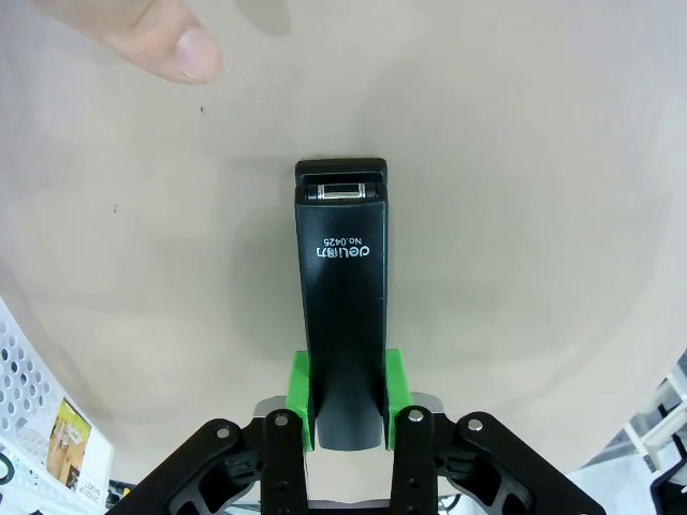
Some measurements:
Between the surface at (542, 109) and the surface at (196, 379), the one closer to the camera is the surface at (542, 109).
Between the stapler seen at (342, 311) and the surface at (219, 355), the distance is 0.115 metres.
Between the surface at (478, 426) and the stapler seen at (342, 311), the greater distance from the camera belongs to the stapler seen at (342, 311).
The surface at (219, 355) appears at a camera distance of 0.202 metres.
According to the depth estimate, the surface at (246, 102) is 0.122 metres from the camera.
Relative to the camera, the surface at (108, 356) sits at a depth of 0.204 metres.
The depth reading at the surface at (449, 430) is 0.100 metres.
